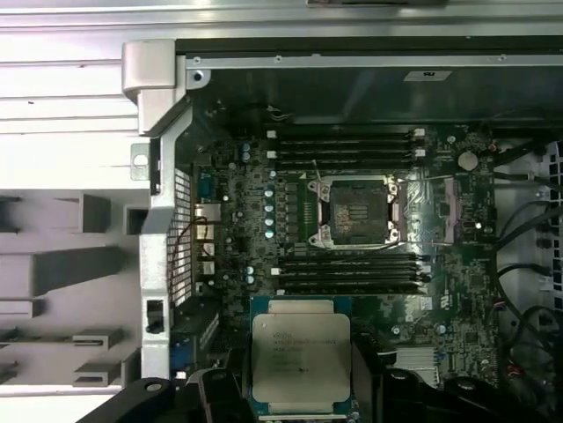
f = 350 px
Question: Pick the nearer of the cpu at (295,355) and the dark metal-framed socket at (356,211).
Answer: the cpu

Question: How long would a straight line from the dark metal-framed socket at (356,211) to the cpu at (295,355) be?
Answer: roughly 231 mm

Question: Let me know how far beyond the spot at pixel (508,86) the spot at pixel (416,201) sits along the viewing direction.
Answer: roughly 102 mm

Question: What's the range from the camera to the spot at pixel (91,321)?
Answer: roughly 368 mm

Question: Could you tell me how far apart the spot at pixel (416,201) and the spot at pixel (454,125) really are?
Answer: roughly 90 mm

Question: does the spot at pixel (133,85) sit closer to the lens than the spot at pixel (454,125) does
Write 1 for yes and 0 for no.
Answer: 1

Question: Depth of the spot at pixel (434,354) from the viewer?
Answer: roughly 350 mm

